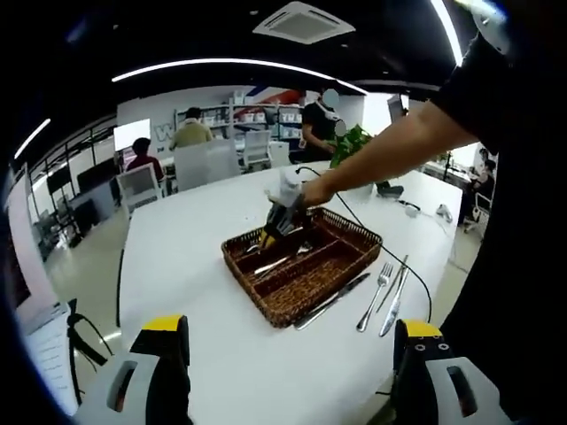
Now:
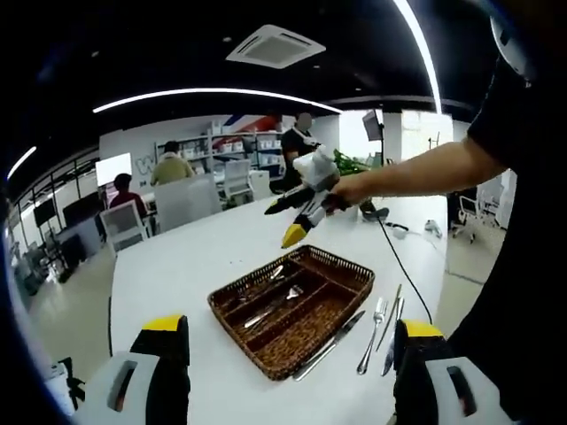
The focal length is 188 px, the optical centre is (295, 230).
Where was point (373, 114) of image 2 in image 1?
[398, 98]
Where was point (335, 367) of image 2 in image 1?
[336, 320]
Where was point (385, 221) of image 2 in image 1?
[399, 199]
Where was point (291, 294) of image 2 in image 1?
[301, 249]
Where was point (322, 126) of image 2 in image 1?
[346, 104]
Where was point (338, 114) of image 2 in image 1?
[364, 95]
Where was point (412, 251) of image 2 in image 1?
[421, 230]
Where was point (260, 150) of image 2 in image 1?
[282, 122]
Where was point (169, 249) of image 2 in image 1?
[186, 205]
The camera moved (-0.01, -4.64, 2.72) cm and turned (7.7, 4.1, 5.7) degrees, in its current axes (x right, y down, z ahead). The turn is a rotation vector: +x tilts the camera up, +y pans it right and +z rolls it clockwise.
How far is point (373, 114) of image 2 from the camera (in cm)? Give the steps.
Same point in image 1: (398, 98)
Lens distortion: too large to triangulate
Depth by eye ≈ 167.9 cm
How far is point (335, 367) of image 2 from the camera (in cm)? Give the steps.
Same point in image 1: (336, 320)
Lens distortion: too large to triangulate
Depth by eye ≈ 27.2 cm
